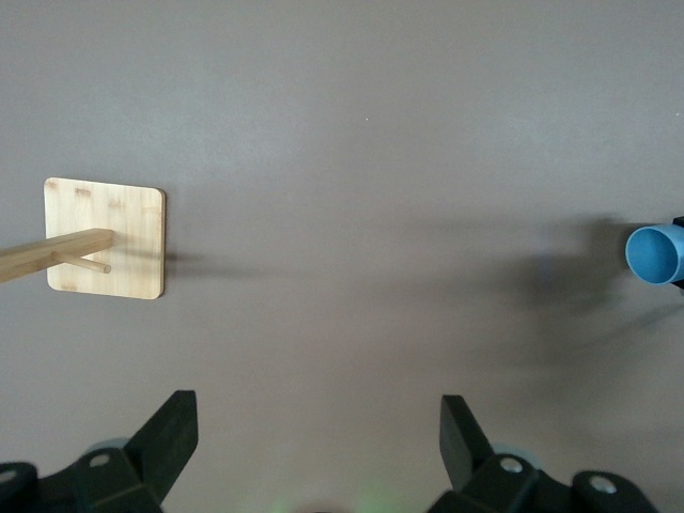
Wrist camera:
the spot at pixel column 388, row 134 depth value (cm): 56.9
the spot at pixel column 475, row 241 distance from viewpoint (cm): 60.0
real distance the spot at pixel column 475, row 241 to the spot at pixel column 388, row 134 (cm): 19.7
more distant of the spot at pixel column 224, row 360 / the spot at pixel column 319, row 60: spot at pixel column 224, row 360
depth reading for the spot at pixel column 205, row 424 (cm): 65.3
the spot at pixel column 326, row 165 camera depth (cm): 57.6
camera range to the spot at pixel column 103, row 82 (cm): 54.9
